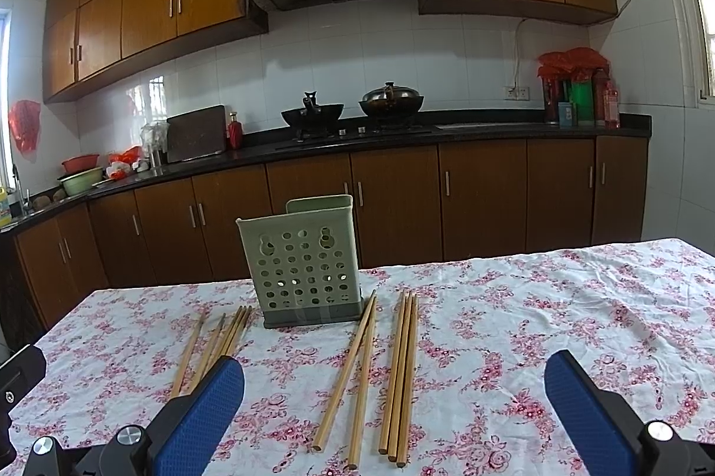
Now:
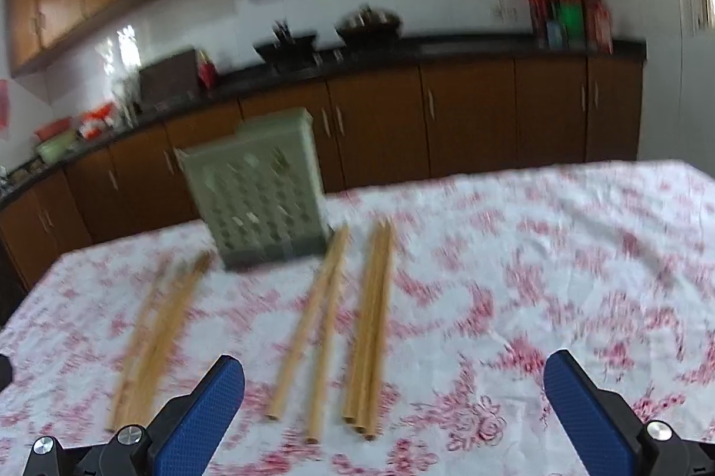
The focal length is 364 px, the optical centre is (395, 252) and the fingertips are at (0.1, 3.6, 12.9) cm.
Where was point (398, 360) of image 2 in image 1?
[423, 407]
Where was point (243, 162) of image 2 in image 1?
[294, 234]
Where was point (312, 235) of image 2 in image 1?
[348, 303]
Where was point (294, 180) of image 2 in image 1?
[337, 254]
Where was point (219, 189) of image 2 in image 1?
[269, 255]
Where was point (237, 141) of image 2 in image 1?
[288, 214]
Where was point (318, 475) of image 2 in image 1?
out of view
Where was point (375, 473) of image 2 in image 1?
out of view
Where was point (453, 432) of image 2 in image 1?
[468, 462]
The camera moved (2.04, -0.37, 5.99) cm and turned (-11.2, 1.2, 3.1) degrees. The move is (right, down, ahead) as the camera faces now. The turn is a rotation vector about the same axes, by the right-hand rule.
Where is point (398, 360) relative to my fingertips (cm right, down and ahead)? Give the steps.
Match in image 1: (423, 407)
Lens distortion: too large to triangulate
Depth by eye ≈ 24.3 cm
Right of the camera ≈ 0.2 cm
Down from the camera ≈ 7.4 cm
From the fingertips = (right, down, depth) − fingertips = (0.2, 7.4, 24.3) − (0.1, 3.6, 12.9) = (0.1, 3.8, 11.4) cm
Between the fingers? no
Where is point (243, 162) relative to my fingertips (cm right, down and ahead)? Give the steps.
Match in image 1: (294, 234)
Lens distortion: too large to triangulate
Depth by eye ≈ 30.4 cm
Right of the camera ≈ -13.8 cm
Down from the camera ≈ -8.2 cm
From the fingertips = (right, down, depth) − fingertips = (-13.8, -8.2, 30.4) − (0.1, 3.6, 12.9) = (-13.9, -11.8, 17.5) cm
Between the fingers? no
